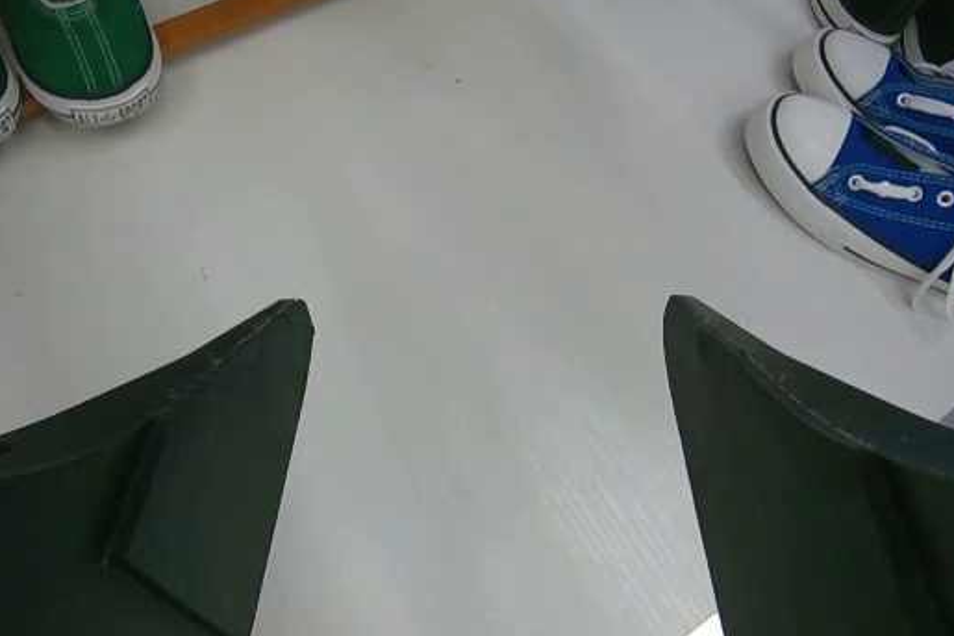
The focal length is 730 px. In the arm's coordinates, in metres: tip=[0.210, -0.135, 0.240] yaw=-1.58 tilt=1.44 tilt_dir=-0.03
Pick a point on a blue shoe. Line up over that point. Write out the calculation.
Blue shoe: at (928, 217)
Going straight down, the gripper lands at: (395, 521)
Gap right in the picture ≈ 0.311 m
Gap up in the picture ≈ 0.180 m
Picture right, in the arm's axes = (cos(yaw), sin(yaw)) = (cos(-1.58), sin(-1.58)) = (-0.009, -1.000)
Picture up, in the arm's axes = (-sin(yaw), cos(yaw)) = (1.000, -0.009)
Move = gap right × picture right + gap up × picture up = 0.311 × (-0.009, -1.000) + 0.180 × (1.000, -0.009) = (0.177, -0.313) m
New position = tip + move = (0.210, -0.135) + (0.177, -0.313) = (0.387, -0.448) m
Distance to move = √(0.177² + (-0.313)²) = 0.360 m
Lined up already (within 0.02 m)? 0.360 ≥ 0.02, so no
